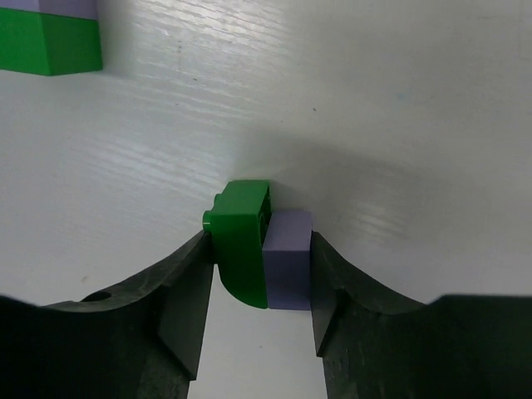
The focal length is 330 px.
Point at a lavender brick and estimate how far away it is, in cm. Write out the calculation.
Pixel: (287, 243)
Endpoints: (285, 309), (287, 210)
Apparent size = √((287 - 285)² + (309 - 210)²) = 99 px
True size ≈ 4.3 cm
Depth = focal length · true size / apparent size = 330 · 4.3 / 99 = 14.3 cm
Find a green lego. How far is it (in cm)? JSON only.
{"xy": [237, 220], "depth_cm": 12.5}
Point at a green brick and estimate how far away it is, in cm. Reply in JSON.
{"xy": [48, 45], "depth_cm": 10.7}
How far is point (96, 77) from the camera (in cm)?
13.9
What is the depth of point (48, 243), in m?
0.180
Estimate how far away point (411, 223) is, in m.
0.151
